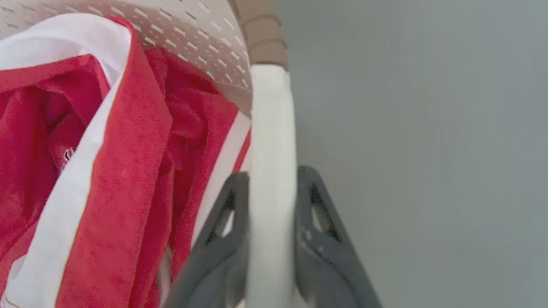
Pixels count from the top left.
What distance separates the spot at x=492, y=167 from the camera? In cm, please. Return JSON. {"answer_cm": 22.4}
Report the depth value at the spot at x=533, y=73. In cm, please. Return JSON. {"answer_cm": 22.2}
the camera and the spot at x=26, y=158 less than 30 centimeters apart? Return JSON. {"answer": true}
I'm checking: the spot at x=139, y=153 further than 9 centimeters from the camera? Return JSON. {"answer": true}
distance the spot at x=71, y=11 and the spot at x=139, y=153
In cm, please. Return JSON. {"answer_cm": 7.6}
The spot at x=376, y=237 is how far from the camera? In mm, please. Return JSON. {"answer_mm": 231}
